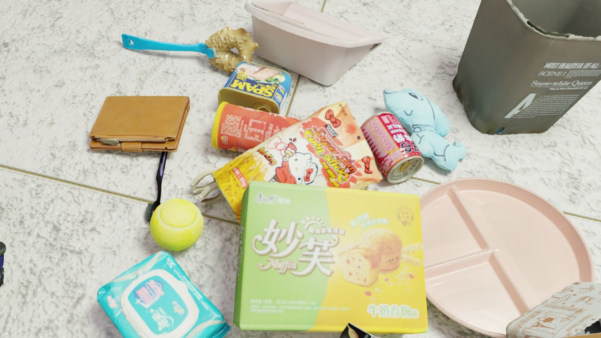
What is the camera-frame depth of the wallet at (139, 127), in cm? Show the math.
Edges: (93, 125), (184, 125)
Physical size across the view ≈ 13.9 cm
Size in the image = 184 − 93 = 91 px
Focal length ≈ 430 px
Depth = focal length × physical size / size in the image = 430 × 13.9 / 91 = 65.7 cm
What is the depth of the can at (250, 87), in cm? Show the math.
Edges: (226, 82), (289, 93)
Physical size across the view ≈ 10.5 cm
Size in the image = √((289 − 226)² + (93 − 82)²) = 64 px
Depth = focal length × physical size / size in the image = 430 × 10.5 / 64 = 70.5 cm
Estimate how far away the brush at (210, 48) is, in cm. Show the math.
Edges: (123, 46), (252, 37)
Physical size across the view ≈ 22.7 cm
Size in the image = √((252 − 123)² + (46 − 37)²) = 129 px
Depth = focal length × physical size / size in the image = 430 × 22.7 / 129 = 75.7 cm
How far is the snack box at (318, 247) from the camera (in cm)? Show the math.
Edges: (238, 257), (423, 257)
Physical size across the view ≈ 21.2 cm
Size in the image = 423 − 238 = 185 px
Depth = focal length × physical size / size in the image = 430 × 21.2 / 185 = 49.3 cm
